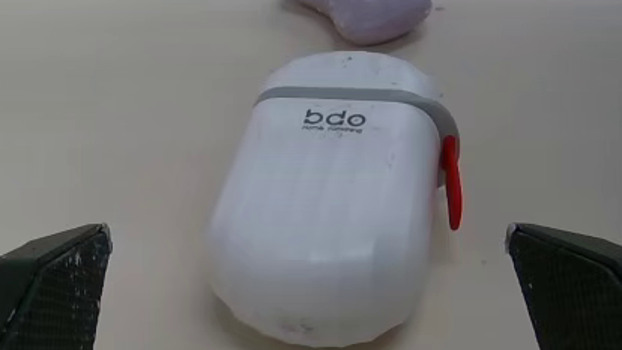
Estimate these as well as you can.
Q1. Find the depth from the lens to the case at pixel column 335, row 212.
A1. 15.1 centimeters.

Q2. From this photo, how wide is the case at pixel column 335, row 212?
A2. 6.1 centimeters.

